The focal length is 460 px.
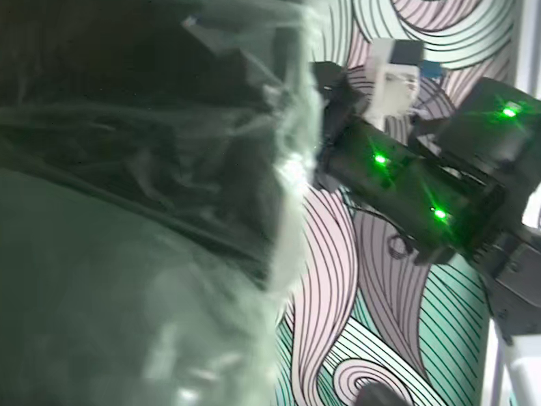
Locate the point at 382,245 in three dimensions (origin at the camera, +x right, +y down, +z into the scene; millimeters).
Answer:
(144, 51, 748)

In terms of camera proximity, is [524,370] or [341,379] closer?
[524,370]

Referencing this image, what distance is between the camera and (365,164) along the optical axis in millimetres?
444

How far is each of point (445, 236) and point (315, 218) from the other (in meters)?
0.344

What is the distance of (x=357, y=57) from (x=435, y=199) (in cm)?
29.5

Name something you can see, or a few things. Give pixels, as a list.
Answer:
- clear liner (278, 219)

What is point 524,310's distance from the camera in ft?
1.310

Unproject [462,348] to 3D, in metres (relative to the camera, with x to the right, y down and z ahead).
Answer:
(0.245, 0.181, 0.779)

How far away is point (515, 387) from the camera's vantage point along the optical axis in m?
0.413

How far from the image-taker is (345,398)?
857mm

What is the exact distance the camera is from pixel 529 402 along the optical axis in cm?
41.0

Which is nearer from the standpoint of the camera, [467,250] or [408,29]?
[467,250]

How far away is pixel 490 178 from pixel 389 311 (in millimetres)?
411

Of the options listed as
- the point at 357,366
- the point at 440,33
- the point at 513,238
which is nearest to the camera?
the point at 513,238

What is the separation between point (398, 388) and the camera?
32.50 inches

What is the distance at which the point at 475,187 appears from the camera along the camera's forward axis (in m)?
0.414

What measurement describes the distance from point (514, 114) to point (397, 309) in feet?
1.406

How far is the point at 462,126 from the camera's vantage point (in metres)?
0.412
